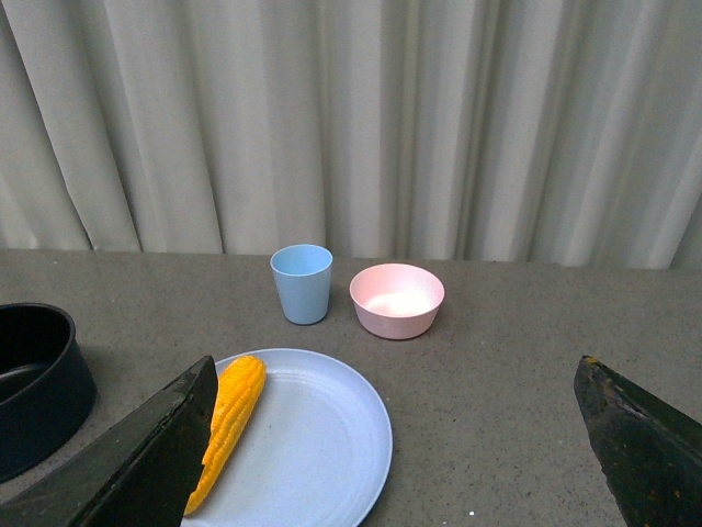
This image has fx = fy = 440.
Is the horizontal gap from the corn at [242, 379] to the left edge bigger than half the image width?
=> No.
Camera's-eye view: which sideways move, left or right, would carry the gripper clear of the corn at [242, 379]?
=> Right.
